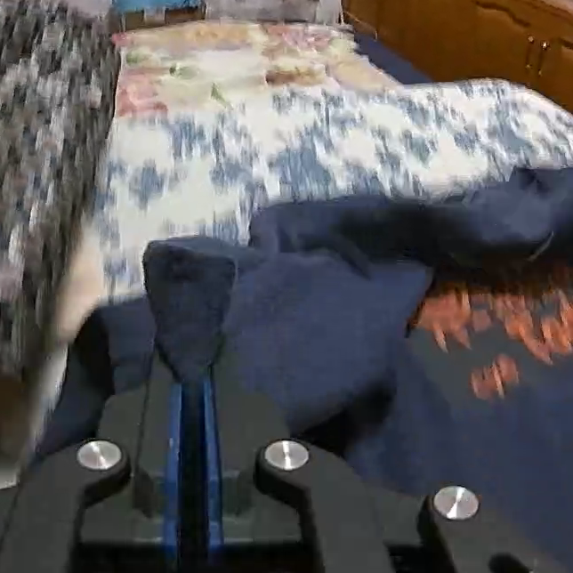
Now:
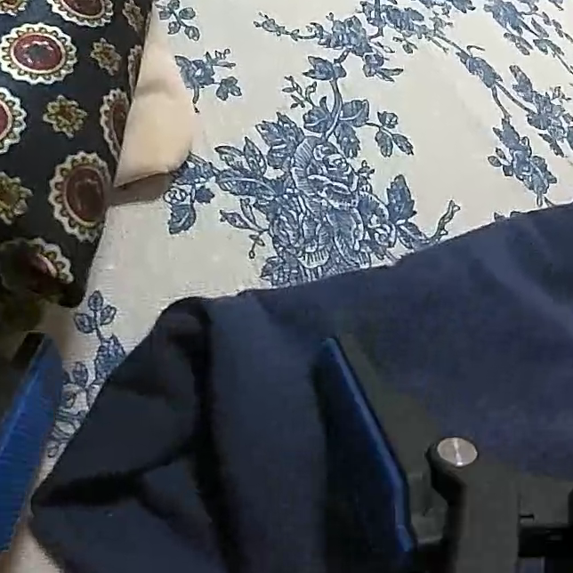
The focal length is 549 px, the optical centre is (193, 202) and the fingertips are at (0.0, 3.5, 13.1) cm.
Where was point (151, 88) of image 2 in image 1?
[68, 289]
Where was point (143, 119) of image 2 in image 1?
[60, 309]
